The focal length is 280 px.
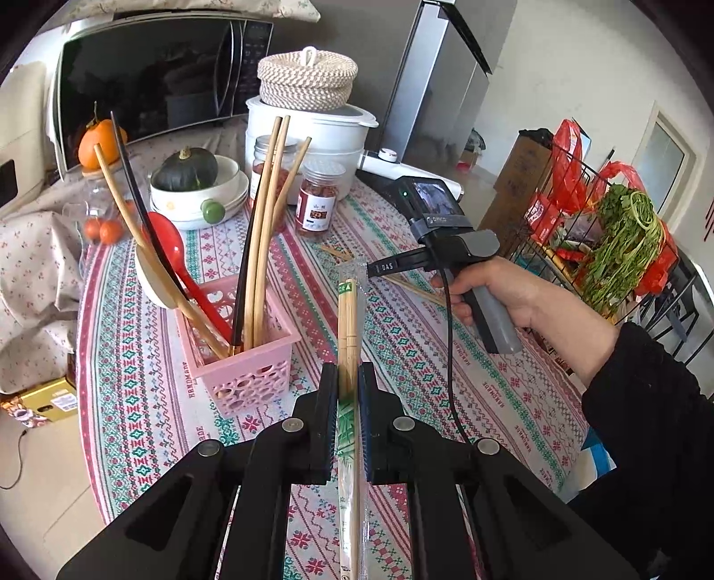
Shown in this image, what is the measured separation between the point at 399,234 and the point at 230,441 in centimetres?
43.1

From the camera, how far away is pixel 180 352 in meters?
0.245

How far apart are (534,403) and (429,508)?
1.133 ft

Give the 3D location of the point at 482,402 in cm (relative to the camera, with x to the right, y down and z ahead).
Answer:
(15.9, 12.1, 28.3)

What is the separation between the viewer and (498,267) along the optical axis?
0.732 feet

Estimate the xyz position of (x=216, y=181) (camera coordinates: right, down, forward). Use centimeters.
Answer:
(-21.6, -19.6, 38.0)

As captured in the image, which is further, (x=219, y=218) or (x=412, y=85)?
(x=412, y=85)

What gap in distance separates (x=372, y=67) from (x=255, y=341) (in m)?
0.657

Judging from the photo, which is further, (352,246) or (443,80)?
(443,80)

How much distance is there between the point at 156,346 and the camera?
0.783 ft

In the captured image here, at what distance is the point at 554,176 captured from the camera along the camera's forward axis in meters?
0.350

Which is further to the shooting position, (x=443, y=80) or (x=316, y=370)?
(x=443, y=80)

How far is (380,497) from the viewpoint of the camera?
196 millimetres

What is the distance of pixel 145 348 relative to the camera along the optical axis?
23.3cm

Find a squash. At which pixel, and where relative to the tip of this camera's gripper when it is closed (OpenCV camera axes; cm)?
[192, 179], offset (-22.7, -21.2, 19.2)

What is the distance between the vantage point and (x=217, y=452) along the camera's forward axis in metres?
0.063

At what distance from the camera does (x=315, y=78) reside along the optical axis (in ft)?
0.934

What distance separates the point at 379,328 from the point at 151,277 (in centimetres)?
25.7

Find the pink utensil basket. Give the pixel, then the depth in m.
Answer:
(241, 357), 0.158 m
